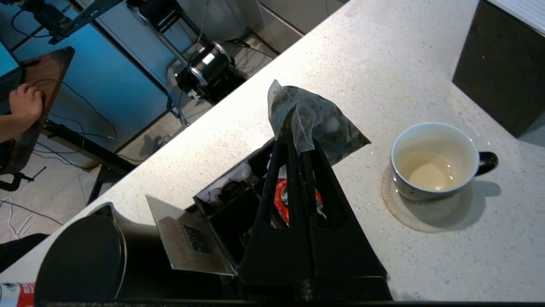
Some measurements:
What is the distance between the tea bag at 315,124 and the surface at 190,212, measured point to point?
About 425 mm, straight-line.
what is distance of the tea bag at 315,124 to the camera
Roughly 122 mm.
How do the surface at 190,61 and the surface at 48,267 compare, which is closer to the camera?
The nearer one is the surface at 48,267.
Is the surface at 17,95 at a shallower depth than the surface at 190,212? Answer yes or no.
No.
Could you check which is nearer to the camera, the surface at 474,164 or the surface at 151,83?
The surface at 474,164, it seems.
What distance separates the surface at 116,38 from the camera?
Depth: 1519 mm.
